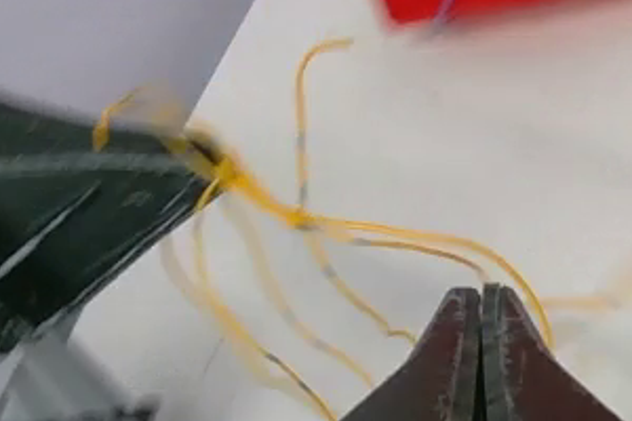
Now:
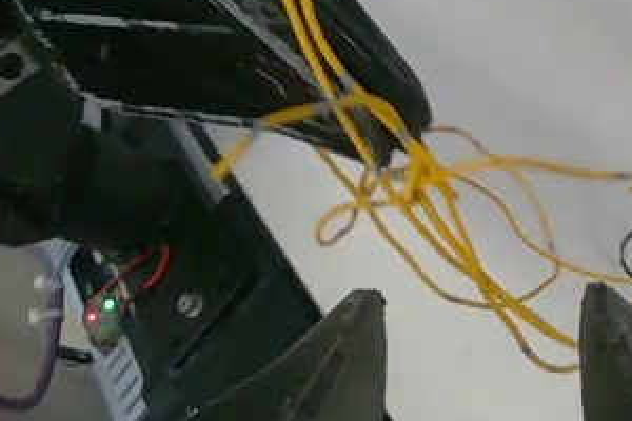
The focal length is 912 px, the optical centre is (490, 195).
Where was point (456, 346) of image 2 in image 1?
out of view
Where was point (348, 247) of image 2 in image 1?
out of view
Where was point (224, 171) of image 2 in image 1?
out of view
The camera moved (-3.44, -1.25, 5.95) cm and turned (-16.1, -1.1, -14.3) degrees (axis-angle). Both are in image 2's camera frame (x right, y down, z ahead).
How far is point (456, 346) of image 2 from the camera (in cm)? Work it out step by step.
Match in image 1: out of view, so can't triangulate
Depth ≈ 38.4 cm
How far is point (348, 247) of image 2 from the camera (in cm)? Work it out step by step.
Match in image 1: out of view, so can't triangulate
Depth ≈ 43.8 cm
